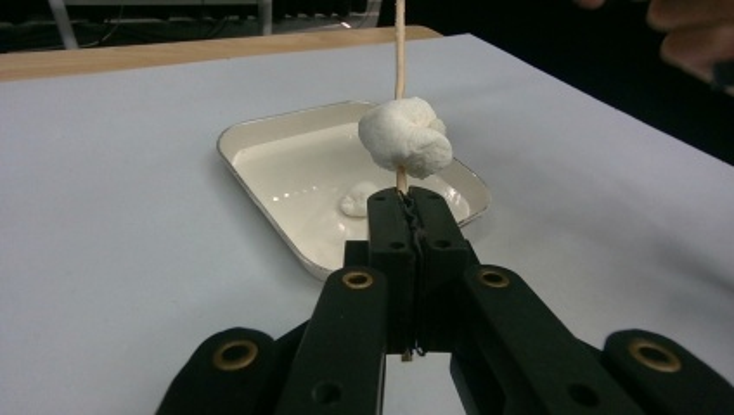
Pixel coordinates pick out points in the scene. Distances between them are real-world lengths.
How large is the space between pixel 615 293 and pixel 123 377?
0.274m

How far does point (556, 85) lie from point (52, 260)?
0.547 meters

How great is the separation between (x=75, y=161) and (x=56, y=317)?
11.6cm

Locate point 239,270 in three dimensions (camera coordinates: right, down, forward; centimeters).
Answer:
(-6.8, 3.4, 20.1)

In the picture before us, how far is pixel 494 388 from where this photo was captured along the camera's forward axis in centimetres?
6.3

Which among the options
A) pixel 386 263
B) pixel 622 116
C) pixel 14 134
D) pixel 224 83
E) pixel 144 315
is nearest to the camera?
pixel 386 263

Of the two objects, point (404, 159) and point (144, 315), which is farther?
point (144, 315)

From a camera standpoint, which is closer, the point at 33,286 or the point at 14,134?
the point at 33,286

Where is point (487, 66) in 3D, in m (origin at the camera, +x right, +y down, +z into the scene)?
(0.160, -0.188, 0.498)

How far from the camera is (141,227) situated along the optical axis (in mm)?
209

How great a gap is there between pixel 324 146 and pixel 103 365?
19.6 centimetres

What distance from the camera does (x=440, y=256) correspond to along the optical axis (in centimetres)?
7.8

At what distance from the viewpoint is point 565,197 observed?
12.13 inches

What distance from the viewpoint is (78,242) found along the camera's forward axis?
19.5cm

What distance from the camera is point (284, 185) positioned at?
0.253 meters

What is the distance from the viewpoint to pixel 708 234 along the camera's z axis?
308 mm

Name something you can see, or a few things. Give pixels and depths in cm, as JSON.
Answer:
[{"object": "marshmallow", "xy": [404, 135], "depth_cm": 11.6}, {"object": "white blob", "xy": [357, 201], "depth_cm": 24.9}]

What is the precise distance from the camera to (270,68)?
14.99 inches
